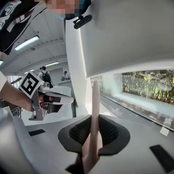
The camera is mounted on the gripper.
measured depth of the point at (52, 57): 353 cm
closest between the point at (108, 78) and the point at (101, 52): the point at (101, 52)
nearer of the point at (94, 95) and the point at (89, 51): the point at (94, 95)
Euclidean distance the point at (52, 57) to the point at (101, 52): 476 cm
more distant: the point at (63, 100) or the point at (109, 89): the point at (109, 89)
